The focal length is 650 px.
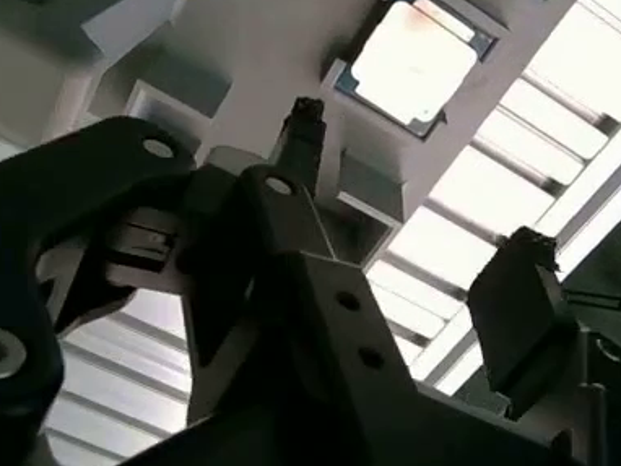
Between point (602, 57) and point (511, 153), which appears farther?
point (511, 153)

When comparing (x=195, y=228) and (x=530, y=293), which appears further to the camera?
(x=530, y=293)

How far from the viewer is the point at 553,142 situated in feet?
1.013

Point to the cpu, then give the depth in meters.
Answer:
[413, 60], 0.272 meters

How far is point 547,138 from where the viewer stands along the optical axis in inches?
12.13

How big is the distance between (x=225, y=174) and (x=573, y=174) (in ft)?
0.818

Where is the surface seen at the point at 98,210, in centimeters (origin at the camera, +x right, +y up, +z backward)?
(-2.9, 0.3, -9.2)

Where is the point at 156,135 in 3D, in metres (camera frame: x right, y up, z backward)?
(-0.026, 0.016, -0.112)

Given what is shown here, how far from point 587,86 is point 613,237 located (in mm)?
1108

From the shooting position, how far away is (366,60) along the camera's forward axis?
0.275m

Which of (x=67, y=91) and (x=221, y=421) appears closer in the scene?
(x=221, y=421)

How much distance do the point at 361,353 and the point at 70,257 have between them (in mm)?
43

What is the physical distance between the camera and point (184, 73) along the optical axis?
289 mm

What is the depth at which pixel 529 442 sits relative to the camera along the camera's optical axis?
0.267ft

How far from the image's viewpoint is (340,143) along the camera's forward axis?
31.1cm

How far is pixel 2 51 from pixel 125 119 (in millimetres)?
62

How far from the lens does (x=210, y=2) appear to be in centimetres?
28.2

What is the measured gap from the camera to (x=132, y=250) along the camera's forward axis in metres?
0.104
